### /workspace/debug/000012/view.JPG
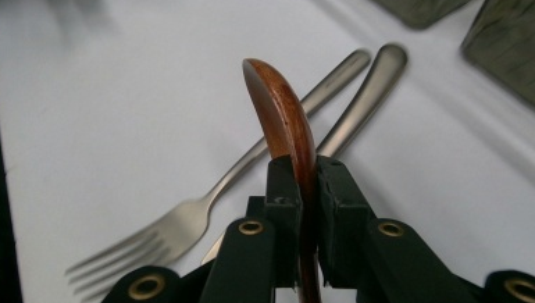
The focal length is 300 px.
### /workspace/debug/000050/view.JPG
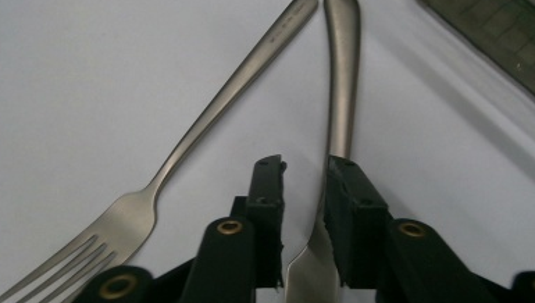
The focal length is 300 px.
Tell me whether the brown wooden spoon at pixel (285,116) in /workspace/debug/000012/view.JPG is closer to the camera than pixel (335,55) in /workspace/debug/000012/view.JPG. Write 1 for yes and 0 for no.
1

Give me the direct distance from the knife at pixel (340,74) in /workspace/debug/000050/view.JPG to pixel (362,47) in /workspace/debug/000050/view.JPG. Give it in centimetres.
1.9

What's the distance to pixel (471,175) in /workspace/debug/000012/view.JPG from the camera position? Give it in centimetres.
13.8

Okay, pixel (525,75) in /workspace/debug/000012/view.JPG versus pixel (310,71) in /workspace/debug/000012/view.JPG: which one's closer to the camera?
pixel (525,75) in /workspace/debug/000012/view.JPG

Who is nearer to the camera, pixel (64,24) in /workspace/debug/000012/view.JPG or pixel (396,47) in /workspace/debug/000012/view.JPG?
pixel (396,47) in /workspace/debug/000012/view.JPG

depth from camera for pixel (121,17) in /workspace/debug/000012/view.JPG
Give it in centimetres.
25.3

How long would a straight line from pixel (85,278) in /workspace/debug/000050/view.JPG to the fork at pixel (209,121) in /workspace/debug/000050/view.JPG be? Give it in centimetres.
8.6

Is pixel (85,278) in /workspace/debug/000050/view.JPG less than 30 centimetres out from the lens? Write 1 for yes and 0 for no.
1

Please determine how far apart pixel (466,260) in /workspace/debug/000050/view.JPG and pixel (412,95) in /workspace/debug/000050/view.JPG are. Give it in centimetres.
7.5

